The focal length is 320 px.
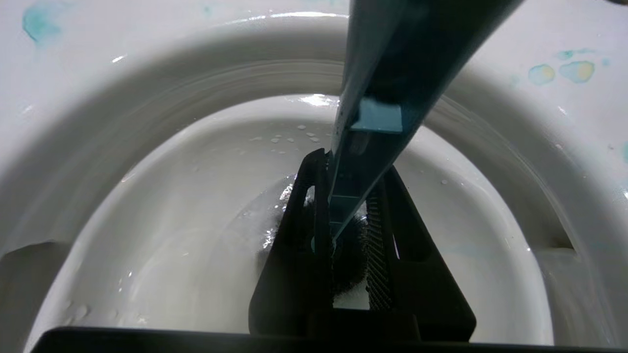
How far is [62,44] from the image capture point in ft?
0.416

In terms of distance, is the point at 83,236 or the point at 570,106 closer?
the point at 570,106

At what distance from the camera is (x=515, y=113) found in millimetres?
136

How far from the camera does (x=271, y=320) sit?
67 millimetres

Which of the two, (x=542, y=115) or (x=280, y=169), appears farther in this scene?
(x=280, y=169)

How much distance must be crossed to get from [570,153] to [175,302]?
0.874 ft

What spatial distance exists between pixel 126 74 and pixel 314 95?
9.6 centimetres

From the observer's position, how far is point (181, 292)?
24.4 centimetres

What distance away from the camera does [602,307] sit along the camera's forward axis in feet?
0.470

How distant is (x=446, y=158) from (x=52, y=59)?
202 mm

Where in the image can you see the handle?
[387, 73]

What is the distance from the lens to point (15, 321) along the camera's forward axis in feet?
0.515

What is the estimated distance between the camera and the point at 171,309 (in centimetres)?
24.1

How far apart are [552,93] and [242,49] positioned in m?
0.133

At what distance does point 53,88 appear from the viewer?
12.5cm

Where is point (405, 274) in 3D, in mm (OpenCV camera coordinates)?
(22, 24, 79)

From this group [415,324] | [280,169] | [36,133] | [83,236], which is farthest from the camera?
[280,169]

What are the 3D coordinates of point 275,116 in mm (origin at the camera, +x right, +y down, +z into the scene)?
(-27, -37, 193)
